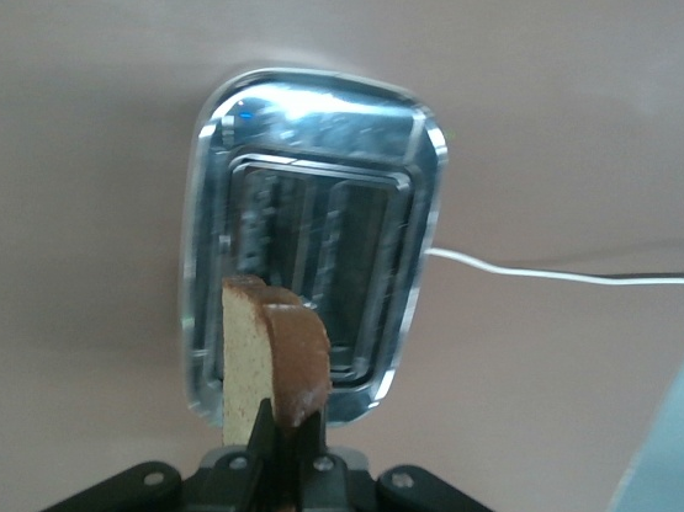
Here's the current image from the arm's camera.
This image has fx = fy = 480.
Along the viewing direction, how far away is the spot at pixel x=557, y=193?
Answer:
About 53.7 centimeters.
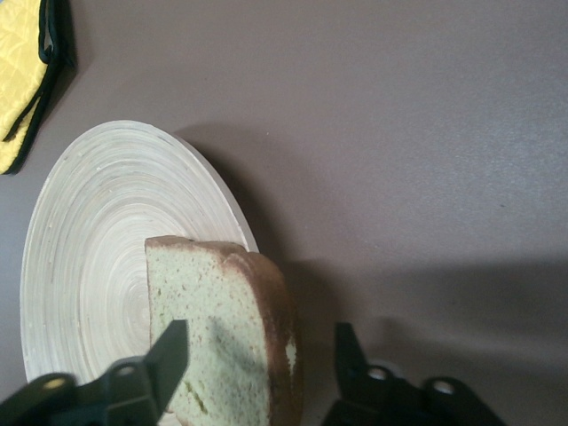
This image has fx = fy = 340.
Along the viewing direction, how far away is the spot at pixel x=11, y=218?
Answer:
About 46.9 centimeters.
